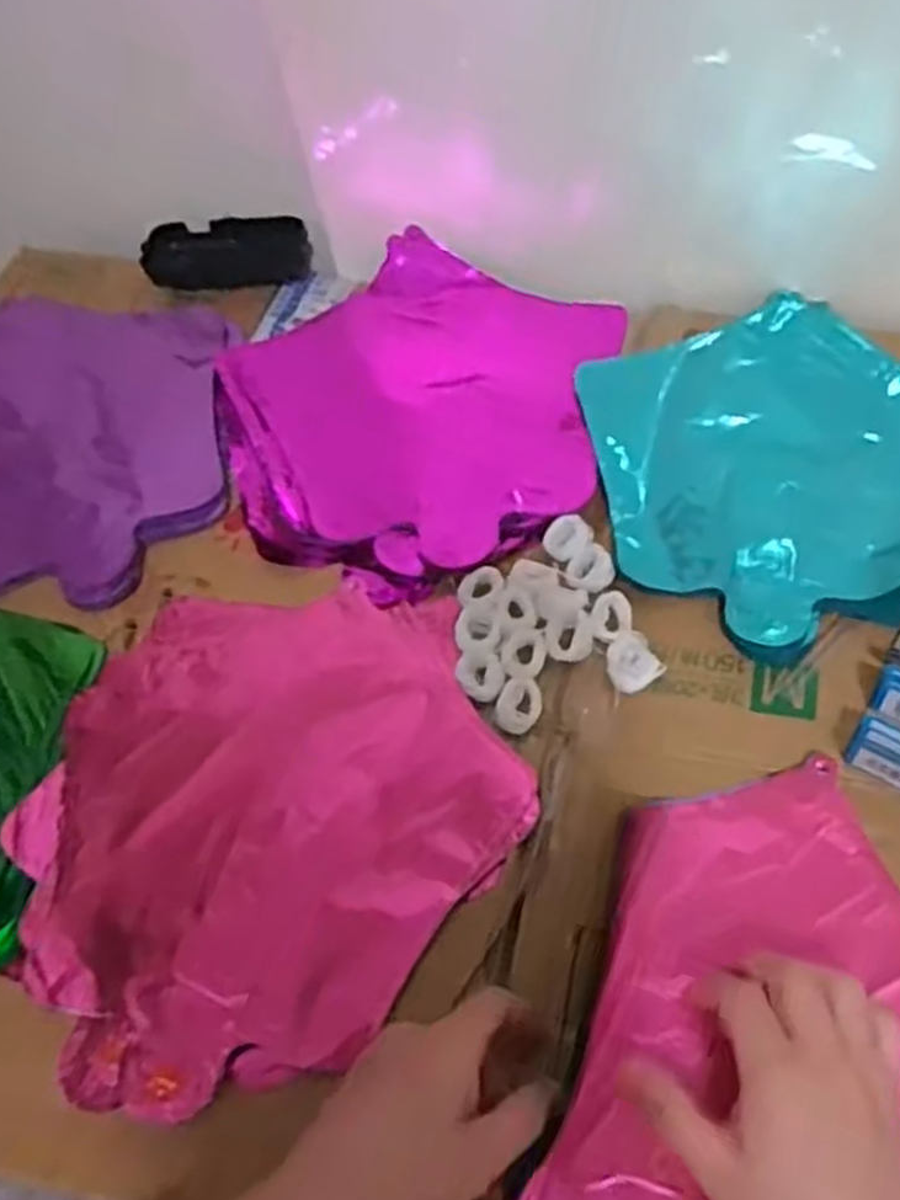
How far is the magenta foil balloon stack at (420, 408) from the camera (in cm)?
58.9
